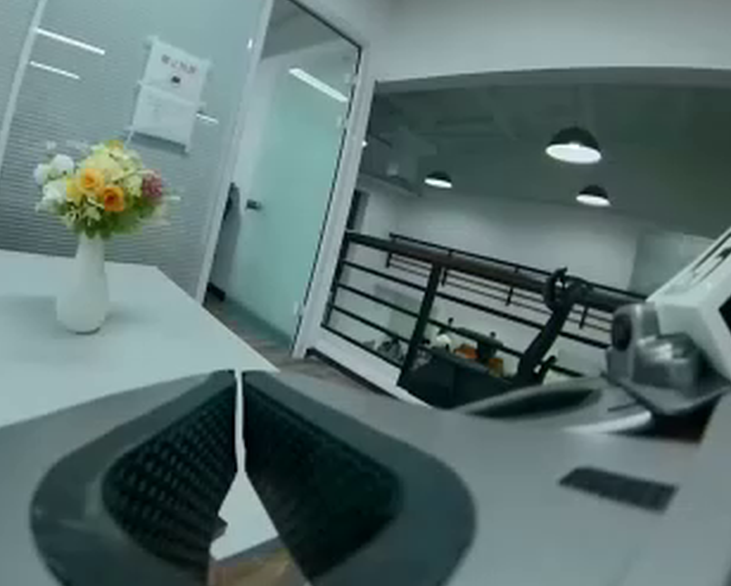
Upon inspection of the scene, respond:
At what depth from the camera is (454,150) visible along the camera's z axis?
4.89 metres

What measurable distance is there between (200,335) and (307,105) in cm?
218.0

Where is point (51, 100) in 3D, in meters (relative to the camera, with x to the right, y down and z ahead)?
(-1.159, -0.683, 0.851)

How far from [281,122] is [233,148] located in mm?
1060

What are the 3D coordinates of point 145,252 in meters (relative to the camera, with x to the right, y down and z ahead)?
(-0.965, -0.141, 1.396)

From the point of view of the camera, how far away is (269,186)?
252.9cm

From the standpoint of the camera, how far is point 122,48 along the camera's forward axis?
98.4cm

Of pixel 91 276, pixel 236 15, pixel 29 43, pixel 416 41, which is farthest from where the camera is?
pixel 416 41

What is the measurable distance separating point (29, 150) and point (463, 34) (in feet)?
8.52

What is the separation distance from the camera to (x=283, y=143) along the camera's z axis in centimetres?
246.1

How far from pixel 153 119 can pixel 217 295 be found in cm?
186.6

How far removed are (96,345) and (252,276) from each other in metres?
2.17

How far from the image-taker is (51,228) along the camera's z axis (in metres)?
1.03

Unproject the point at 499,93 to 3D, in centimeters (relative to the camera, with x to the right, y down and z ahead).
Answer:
(158.9, -202.8, 362.4)

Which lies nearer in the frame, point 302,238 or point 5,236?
point 5,236

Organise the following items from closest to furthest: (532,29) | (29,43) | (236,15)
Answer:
(29,43), (236,15), (532,29)

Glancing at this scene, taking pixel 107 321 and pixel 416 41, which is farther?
pixel 416 41

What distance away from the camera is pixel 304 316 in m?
2.33

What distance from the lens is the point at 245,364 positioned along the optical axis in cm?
65.9

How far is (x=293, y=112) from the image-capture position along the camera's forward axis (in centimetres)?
240.7

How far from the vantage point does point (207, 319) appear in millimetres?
794

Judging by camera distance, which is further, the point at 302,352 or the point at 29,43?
the point at 302,352

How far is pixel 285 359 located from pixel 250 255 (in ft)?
2.71
